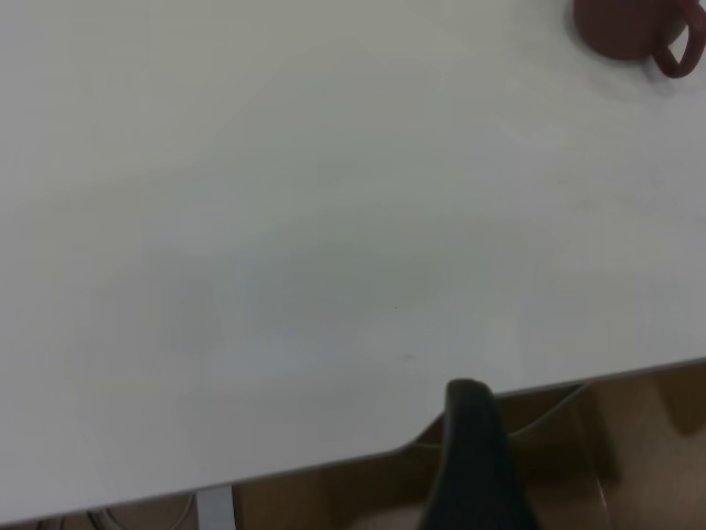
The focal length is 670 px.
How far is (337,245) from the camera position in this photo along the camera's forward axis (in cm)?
51.6

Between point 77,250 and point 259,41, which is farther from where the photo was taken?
point 259,41

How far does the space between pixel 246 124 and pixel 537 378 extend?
304 mm

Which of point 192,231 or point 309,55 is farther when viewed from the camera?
point 309,55

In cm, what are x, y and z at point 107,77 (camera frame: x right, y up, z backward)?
(-21.3, 16.5, -57.6)

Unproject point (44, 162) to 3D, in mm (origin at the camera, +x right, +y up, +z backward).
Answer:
(-253, 88, -547)

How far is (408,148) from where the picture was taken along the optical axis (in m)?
0.545

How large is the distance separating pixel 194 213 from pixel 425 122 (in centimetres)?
20.0

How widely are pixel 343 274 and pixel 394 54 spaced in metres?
0.204

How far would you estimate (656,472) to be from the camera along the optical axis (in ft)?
4.531

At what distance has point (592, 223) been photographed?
51.8cm

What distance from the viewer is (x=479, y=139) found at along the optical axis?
0.546m

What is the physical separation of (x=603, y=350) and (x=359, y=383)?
175mm

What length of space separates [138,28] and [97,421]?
338mm

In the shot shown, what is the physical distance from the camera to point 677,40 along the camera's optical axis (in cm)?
57.0

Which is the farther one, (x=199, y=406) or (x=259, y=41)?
(x=259, y=41)

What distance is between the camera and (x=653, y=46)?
543mm

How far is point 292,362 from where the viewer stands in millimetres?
484

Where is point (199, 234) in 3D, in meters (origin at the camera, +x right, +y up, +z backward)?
(-0.125, 0.030, -0.522)

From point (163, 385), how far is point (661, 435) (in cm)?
122.4

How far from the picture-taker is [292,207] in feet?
1.735
